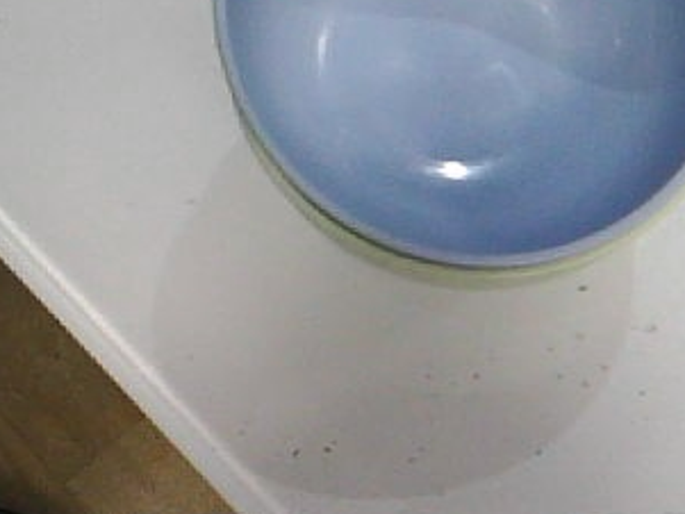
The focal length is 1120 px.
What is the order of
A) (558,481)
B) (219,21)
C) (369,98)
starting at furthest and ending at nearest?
(369,98)
(558,481)
(219,21)

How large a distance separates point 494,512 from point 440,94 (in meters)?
0.125

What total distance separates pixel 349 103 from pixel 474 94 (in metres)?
0.039

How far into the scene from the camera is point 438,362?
329 mm

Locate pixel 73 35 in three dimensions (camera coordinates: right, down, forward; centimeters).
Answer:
(-8.7, -7.2, 37.3)

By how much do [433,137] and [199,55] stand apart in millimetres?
86

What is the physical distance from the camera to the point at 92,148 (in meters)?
0.359

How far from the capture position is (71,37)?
373mm

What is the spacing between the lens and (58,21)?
375mm

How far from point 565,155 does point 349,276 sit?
0.241 feet

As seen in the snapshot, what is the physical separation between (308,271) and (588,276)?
8.5cm

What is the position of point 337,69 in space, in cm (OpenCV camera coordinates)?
(-0.1, -5.5, 33.1)

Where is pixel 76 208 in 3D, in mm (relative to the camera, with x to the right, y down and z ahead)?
(-82, -15, 352)

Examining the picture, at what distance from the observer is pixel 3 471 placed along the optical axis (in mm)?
1185

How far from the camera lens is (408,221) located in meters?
0.317

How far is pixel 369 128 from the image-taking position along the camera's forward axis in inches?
13.08

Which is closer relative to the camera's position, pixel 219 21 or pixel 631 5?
pixel 219 21

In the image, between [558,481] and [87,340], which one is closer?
[558,481]

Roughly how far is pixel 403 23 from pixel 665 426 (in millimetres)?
142

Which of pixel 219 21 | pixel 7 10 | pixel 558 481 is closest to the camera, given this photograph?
pixel 219 21

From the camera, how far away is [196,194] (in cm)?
35.1

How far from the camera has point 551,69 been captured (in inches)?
13.29

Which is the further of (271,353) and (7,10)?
(7,10)
